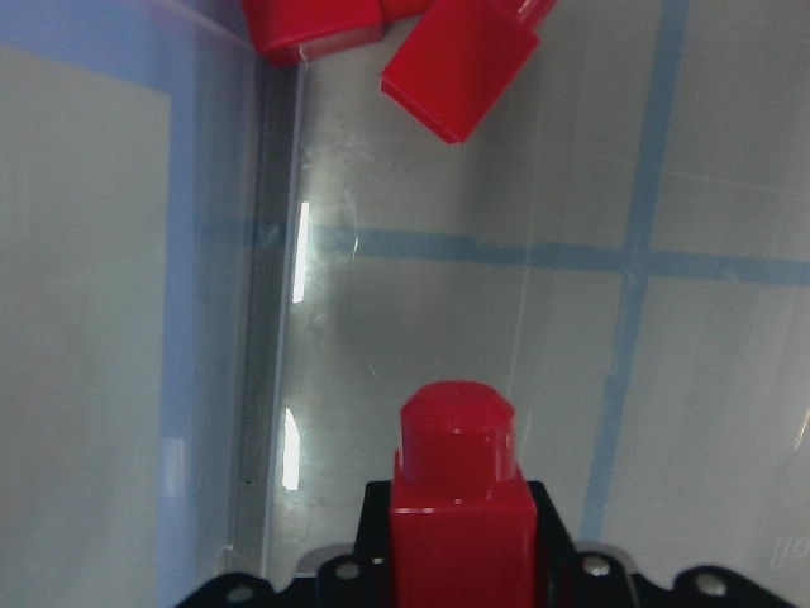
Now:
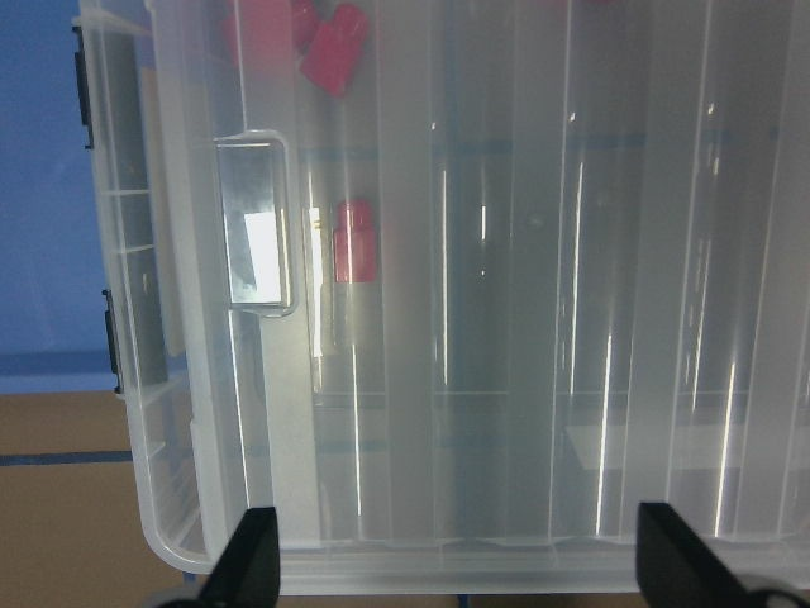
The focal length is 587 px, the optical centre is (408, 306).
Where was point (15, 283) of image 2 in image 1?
out of view
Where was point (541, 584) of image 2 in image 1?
out of view
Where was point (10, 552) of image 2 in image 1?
out of view
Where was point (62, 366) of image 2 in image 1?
out of view
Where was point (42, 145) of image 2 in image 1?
out of view
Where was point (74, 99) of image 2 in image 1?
out of view
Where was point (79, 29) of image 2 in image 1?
out of view
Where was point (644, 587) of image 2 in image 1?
on the gripper
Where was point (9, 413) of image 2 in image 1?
out of view
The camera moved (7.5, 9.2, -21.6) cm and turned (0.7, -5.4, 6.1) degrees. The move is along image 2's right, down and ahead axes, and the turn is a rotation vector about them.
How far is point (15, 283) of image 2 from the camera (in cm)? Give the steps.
In image 1: out of view, so can't triangulate
Depth by eye: about 45.3 cm
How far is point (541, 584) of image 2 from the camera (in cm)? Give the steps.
In image 1: out of view, so can't triangulate
Depth by eye: about 28.4 cm
